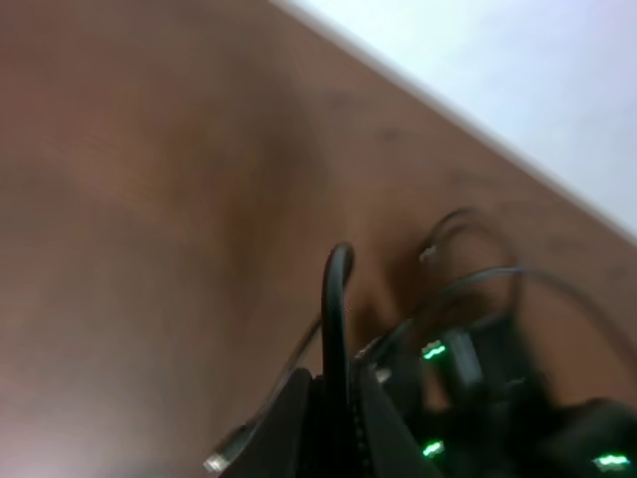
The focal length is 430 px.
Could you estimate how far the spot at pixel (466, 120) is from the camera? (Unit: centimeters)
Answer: 62.8
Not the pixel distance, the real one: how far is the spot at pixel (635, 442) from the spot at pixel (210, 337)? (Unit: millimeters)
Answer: 347
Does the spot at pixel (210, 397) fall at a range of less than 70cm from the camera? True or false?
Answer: True.
